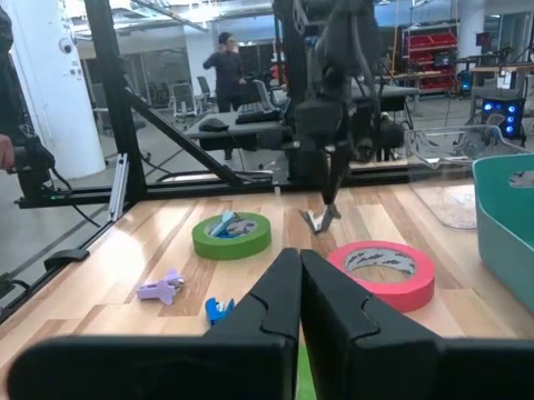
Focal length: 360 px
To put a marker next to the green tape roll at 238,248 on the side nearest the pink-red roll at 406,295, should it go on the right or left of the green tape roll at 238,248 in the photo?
right

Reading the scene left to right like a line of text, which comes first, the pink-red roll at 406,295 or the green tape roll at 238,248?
the green tape roll

